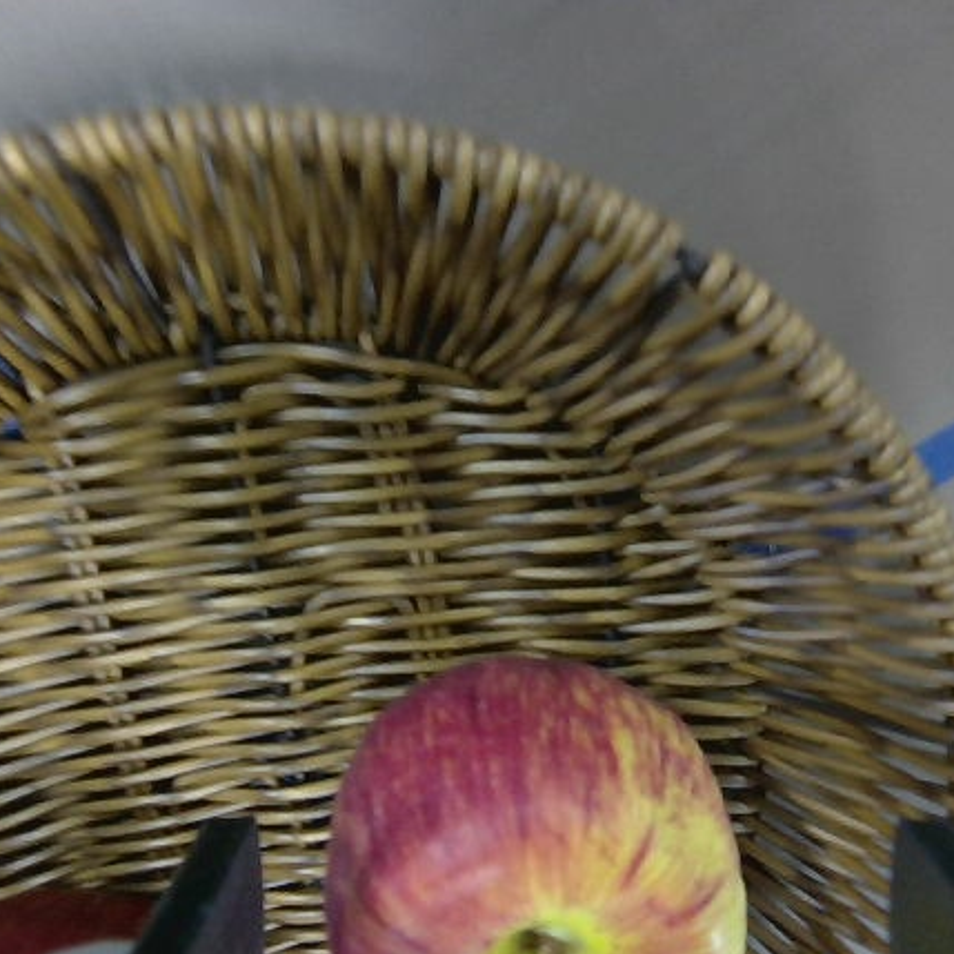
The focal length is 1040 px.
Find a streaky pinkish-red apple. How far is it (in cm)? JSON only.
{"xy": [534, 859], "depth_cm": 15.3}
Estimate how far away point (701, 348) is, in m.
0.17
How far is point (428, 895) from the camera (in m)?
0.15
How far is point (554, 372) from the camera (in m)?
0.18
